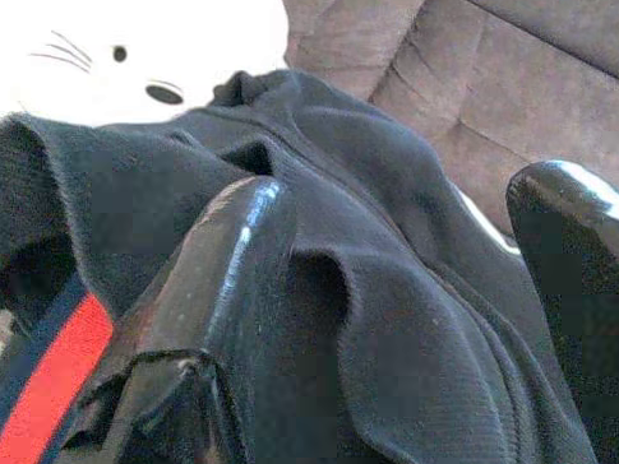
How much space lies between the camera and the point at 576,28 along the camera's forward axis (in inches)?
30.29

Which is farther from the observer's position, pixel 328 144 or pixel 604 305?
pixel 328 144

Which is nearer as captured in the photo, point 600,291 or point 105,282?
point 600,291

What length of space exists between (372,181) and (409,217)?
19 millimetres

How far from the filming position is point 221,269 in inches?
2.72

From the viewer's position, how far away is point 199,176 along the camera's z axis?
4.32 inches

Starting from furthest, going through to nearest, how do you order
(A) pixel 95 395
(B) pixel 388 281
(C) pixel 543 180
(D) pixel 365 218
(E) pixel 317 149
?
1. (E) pixel 317 149
2. (D) pixel 365 218
3. (B) pixel 388 281
4. (C) pixel 543 180
5. (A) pixel 95 395

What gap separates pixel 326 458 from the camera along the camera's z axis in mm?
100

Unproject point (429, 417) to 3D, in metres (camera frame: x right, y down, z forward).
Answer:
(0.024, 0.036, 0.101)

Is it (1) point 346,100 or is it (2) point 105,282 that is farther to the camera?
(1) point 346,100

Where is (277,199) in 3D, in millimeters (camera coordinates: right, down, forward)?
(-6, -6, 93)

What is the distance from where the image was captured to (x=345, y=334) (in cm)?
10.6

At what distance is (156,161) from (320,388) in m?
0.06

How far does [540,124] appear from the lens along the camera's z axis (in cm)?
80.1

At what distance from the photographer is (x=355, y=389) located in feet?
0.33

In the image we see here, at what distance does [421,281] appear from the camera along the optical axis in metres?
0.12

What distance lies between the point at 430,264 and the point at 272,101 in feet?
0.29

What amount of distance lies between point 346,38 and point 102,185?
32.91 inches

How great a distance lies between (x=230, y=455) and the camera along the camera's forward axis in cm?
6.7

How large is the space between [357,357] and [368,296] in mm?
13

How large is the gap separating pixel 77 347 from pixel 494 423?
0.09m

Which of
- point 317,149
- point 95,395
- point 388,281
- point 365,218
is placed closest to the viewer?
point 95,395

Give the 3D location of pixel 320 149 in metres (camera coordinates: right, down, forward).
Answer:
(0.005, -0.031, 0.192)
